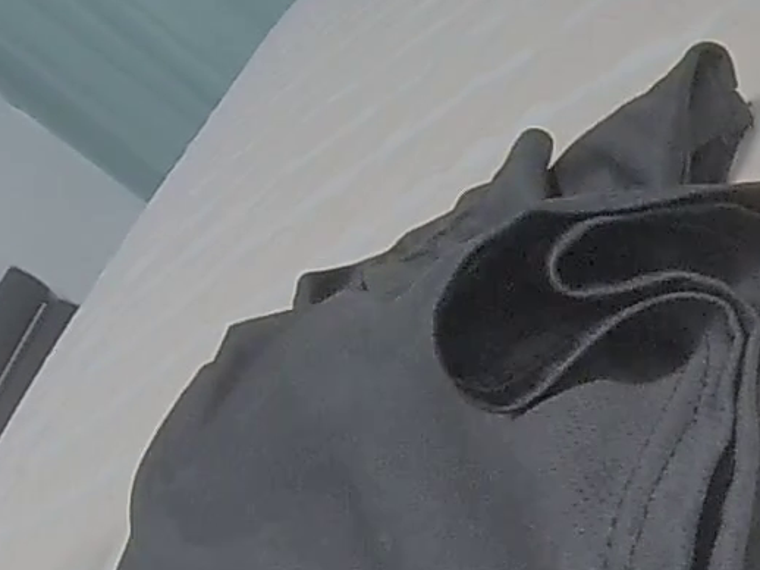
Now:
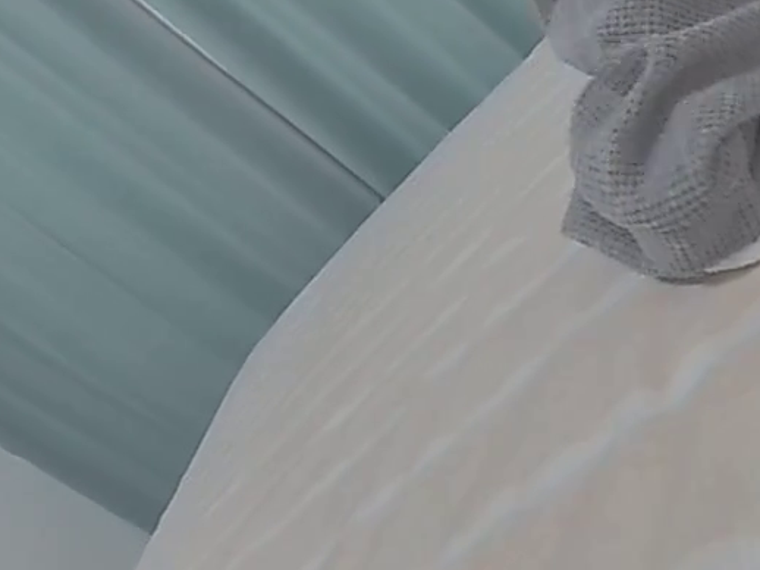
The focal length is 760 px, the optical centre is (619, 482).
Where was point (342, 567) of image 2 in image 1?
[450, 67]
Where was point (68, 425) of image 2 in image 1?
[81, 81]
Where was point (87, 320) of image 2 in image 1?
out of view
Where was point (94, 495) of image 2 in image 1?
[97, 157]
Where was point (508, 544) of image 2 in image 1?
[617, 6]
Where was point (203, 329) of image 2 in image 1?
out of view
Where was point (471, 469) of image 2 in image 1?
out of view
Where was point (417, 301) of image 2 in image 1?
out of view
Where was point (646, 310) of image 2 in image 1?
out of view
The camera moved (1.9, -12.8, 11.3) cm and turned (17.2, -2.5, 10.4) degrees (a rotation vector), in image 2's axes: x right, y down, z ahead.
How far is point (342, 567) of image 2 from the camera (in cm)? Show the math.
Same point in image 1: (450, 67)
Lens distortion: too large to triangulate
Depth by eye ≈ 33.6 cm
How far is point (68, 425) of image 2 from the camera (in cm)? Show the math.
Same point in image 1: (81, 81)
Lens distortion: too large to triangulate
Depth by eye ≈ 203.1 cm
